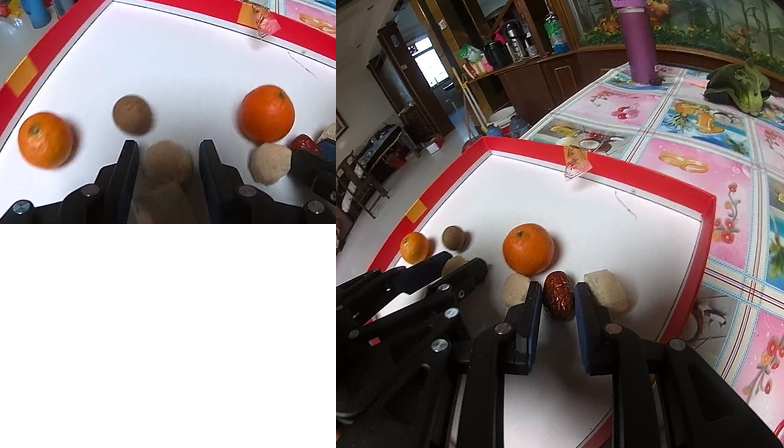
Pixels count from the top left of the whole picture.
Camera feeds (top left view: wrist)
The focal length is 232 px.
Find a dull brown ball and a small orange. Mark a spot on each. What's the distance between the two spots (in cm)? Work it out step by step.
Dull brown ball: pixel (131, 114), depth: about 12.1 cm
Small orange: pixel (44, 138), depth: about 10.3 cm
Gap across the image: about 4.4 cm
Depth gap = 12.1 - 10.3 = 1.8 cm
Distance = sqrt(gap across the image^2 + depth gap^2) = sqrt(4.4^2 + 1.8^2) = 4.8 cm
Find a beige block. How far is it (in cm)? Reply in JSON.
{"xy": [164, 212], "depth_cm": 8.7}
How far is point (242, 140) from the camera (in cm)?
13.0
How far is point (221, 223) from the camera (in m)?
0.063
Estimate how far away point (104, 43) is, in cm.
17.5
